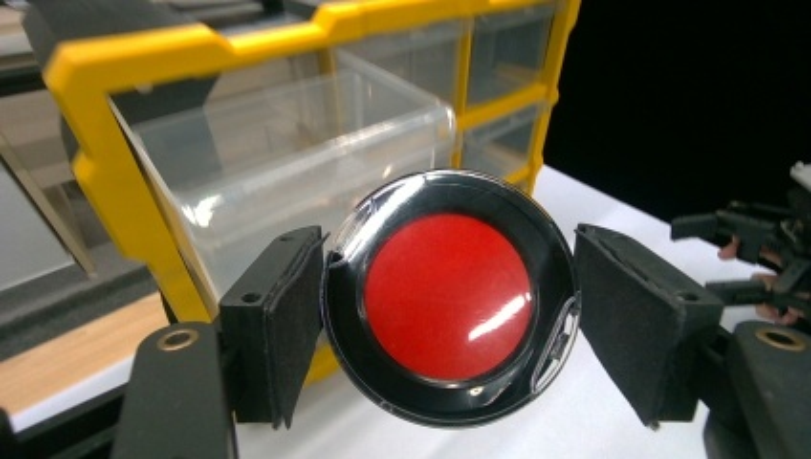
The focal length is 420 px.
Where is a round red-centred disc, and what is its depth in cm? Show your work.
Pixel: (446, 291)
Edge pixels: (390, 239), (508, 357)
Size in the image = sqrt((508 - 390)**2 + (357 - 239)**2) = 167 px
Real size ~ 3.3 cm
Distance from the camera = focal length * real size / size in the image = 420 * 3.3 / 167 = 8.3 cm
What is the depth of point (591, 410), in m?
0.378
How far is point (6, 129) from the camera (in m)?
1.076
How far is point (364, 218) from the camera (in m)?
0.088
